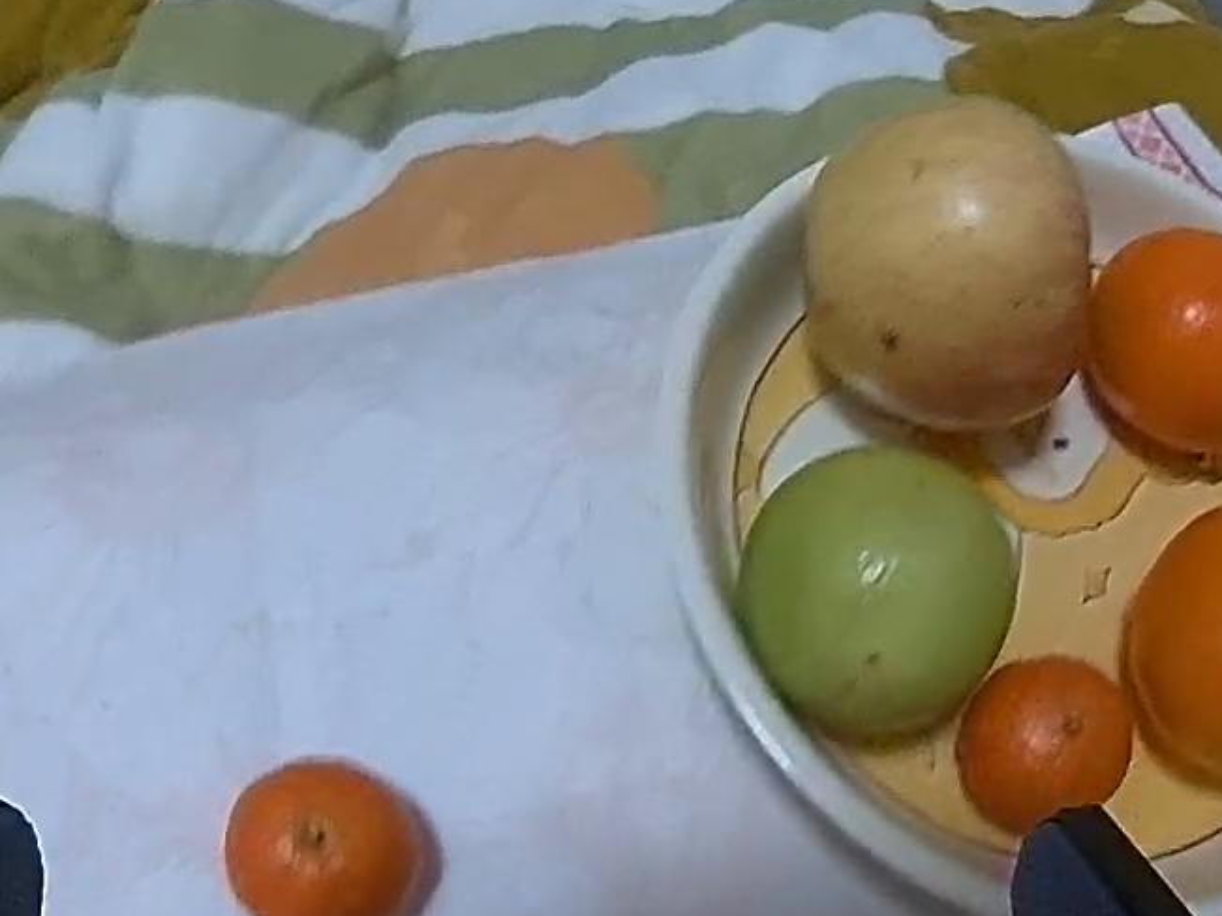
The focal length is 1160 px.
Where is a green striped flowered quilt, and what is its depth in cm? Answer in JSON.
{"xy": [45, 19], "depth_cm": 57.4}
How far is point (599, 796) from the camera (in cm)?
23.2
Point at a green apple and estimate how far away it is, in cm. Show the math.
Pixel: (879, 579)
Edge pixels: (776, 689), (976, 489)
Size in pixels = sqrt((976 - 776)^2 + (689 - 489)^2) = 283 px
True size ≈ 5.2 cm
Depth = focal length * true size / size in pixels = 1160 * 5.2 / 283 = 21.3 cm
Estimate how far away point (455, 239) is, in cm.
47.3
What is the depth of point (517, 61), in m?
0.591
